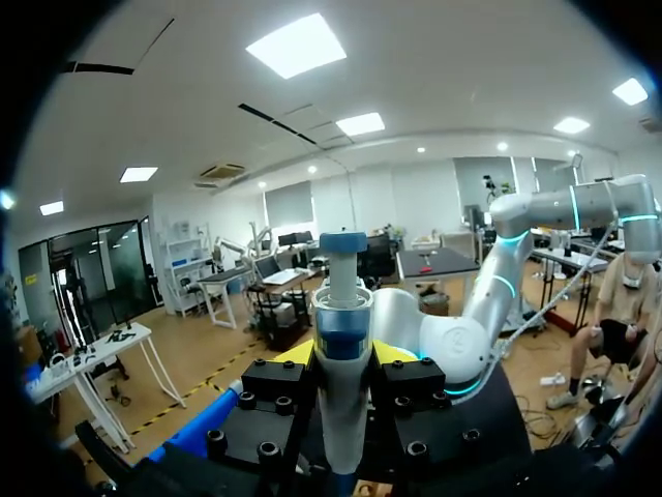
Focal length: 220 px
(1) Can you tell how far the spot at pixel 462,156 is from the camera? Reply in plain English.
Solution: Estimated at 4.28 m.
(2) Is the spot at pixel 246,202 further back in the scene than the spot at pixel 409,147? Return a boolean.
Solution: true
(3) the depth at the spot at pixel 187,124? Reply in plain English.
Solution: Roughly 1.64 m from the viewpoint.
(4) Of the spot at pixel 170,252 and the spot at pixel 362,122, which lies nearer to the camera? Reply in plain English.
Solution: The spot at pixel 362,122 is closer to the camera.
